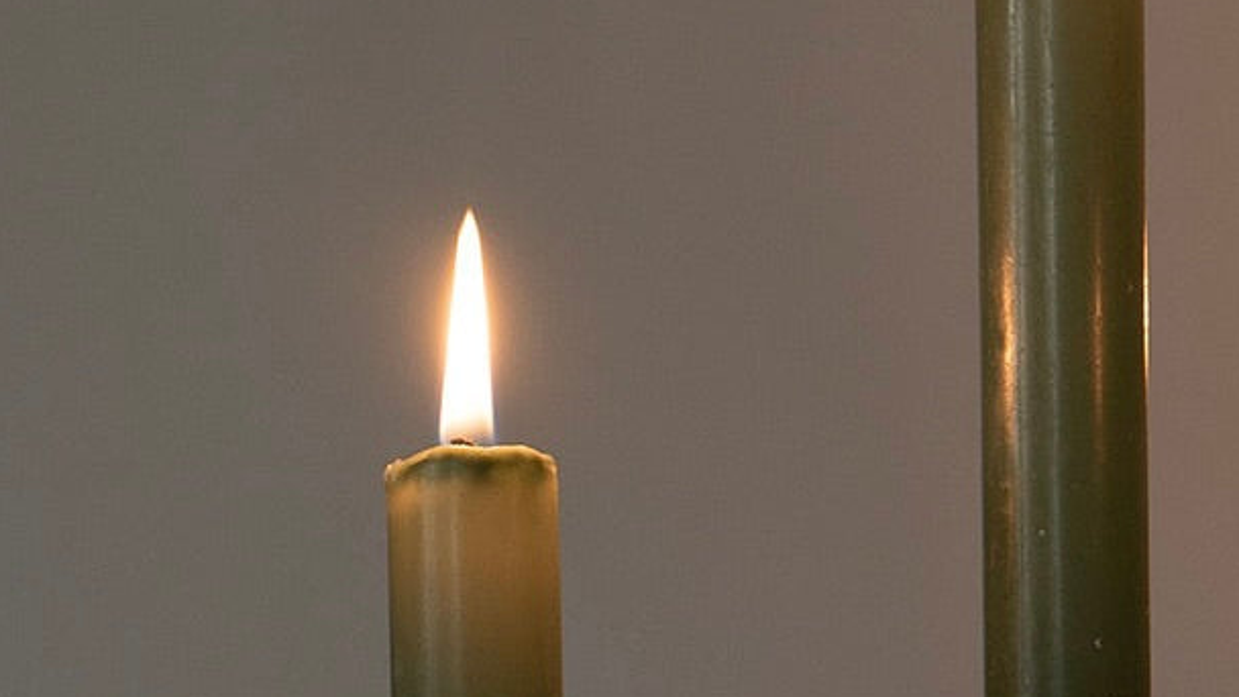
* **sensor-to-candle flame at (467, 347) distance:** 64.1 cm.
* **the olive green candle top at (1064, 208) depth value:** 61.7 cm.
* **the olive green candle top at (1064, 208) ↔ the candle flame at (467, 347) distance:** 7.7 cm.
